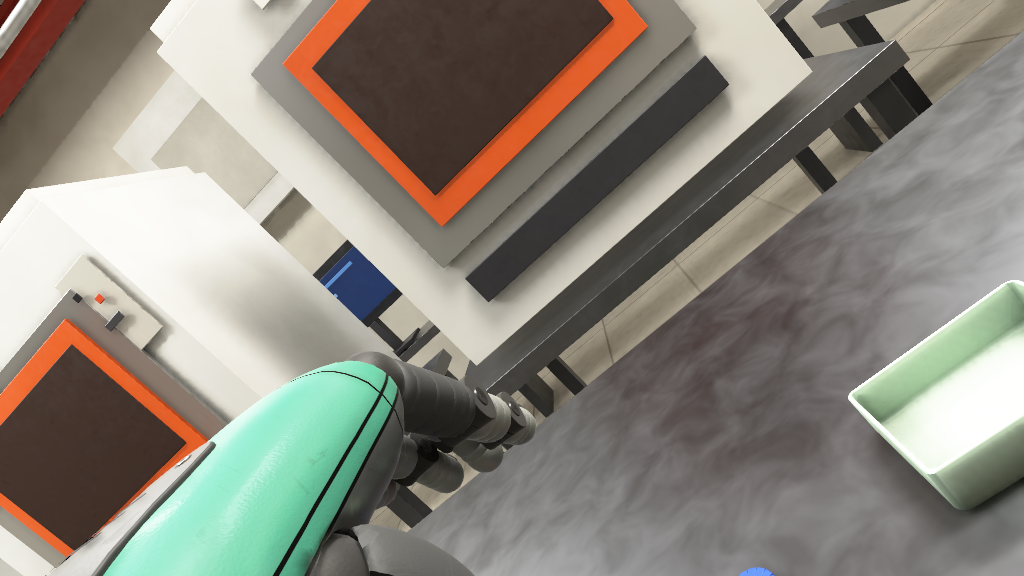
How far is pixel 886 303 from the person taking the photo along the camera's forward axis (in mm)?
529

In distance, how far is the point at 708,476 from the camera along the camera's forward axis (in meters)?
0.530

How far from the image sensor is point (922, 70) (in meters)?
3.183

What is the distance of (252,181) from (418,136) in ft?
11.359

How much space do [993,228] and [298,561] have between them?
607mm

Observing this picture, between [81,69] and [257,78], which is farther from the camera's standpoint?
[81,69]

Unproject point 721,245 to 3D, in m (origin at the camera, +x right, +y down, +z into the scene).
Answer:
(1.194, -0.242, 3.409)

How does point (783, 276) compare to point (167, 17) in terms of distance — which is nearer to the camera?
point (783, 276)

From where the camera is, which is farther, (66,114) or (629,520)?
(66,114)

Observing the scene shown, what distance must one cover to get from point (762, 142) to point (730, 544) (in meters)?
1.026

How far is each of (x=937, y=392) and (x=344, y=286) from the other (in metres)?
3.140

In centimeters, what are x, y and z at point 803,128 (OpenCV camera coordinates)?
(58.2, -31.8, 119.4)

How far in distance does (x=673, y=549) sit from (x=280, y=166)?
119.2 centimetres

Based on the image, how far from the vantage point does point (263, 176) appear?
428.2 centimetres

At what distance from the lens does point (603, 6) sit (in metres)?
1.198

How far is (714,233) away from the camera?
3638 millimetres

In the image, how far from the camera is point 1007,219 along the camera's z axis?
1.627ft

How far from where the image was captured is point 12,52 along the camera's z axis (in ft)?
11.637

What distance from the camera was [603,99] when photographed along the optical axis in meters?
1.259

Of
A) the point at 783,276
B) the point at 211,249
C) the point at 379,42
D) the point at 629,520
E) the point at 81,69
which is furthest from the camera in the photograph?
the point at 81,69

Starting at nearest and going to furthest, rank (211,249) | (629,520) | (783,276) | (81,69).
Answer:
(629,520), (783,276), (211,249), (81,69)

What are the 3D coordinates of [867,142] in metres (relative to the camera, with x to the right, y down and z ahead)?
(1.707, -0.699, 2.873)

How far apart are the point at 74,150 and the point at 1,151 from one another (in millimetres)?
582
